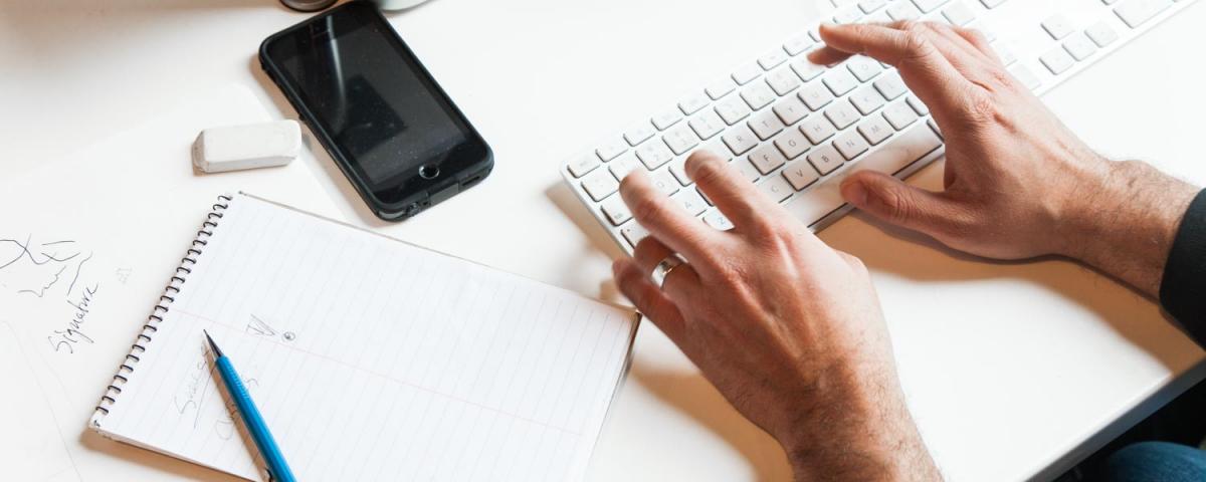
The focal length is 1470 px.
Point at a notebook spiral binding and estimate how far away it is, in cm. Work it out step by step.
Pixel: (162, 308)
Edge pixels: (94, 424), (227, 195)
Apparent span = √((227 − 94)² + (424 − 195)²) = 265 px
True span ≈ 13.9 cm
Depth = focal length × true span / apparent span = 1470 × 13.9 / 265 = 77.1 cm
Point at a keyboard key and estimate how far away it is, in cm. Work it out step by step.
Pixel: (872, 162)
Edge pixels: (792, 215), (933, 133)
Apparent span = √((933 − 792)² + (215 − 133)²) = 163 px
True span ≈ 9.3 cm
Depth = focal length × true span / apparent span = 1470 × 9.3 / 163 = 83.9 cm
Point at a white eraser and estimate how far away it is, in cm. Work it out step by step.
Pixel: (247, 146)
Edge pixels: (193, 155), (300, 139)
Apparent span = √((300 − 193)² + (155 − 139)²) = 108 px
True span ≈ 6.0 cm
Depth = focal length × true span / apparent span = 1470 × 6.0 / 108 = 81.7 cm
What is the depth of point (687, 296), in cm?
77.4
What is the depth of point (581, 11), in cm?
89.8
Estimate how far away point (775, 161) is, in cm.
83.0
